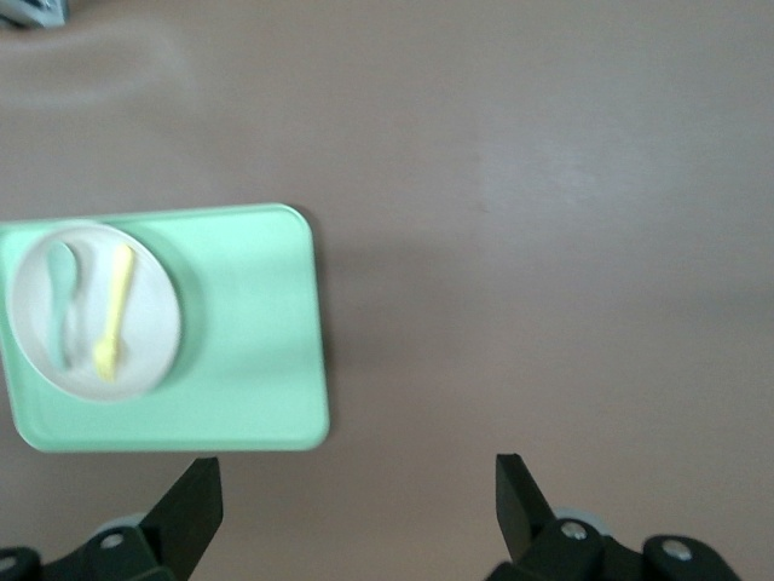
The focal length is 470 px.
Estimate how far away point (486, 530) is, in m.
0.511
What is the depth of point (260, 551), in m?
0.547
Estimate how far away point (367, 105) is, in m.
0.457
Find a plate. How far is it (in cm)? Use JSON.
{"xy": [155, 317], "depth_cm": 51.2}
